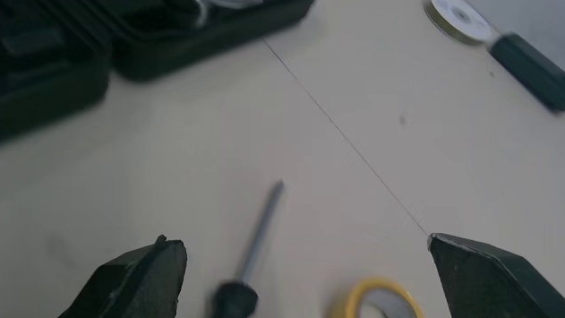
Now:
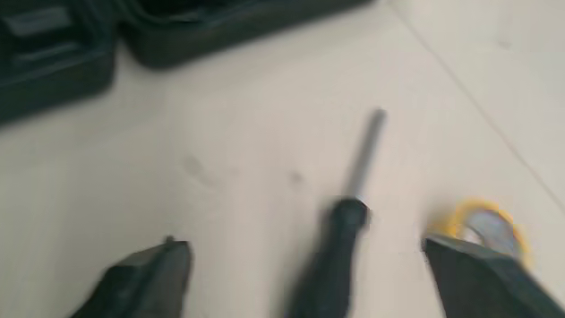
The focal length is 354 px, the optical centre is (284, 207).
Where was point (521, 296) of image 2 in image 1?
on the gripper
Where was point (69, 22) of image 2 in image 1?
moved
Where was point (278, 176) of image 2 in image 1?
hidden
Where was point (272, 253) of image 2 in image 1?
out of view
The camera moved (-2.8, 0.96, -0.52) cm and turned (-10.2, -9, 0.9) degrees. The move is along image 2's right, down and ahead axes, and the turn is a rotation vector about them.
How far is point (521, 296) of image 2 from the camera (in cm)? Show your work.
Same point in image 1: it moves with the camera, so can't triangulate
Depth by eye: about 6.3 cm
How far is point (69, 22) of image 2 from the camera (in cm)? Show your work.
Same point in image 1: it moved, so can't triangulate
Depth by eye: about 17.2 cm
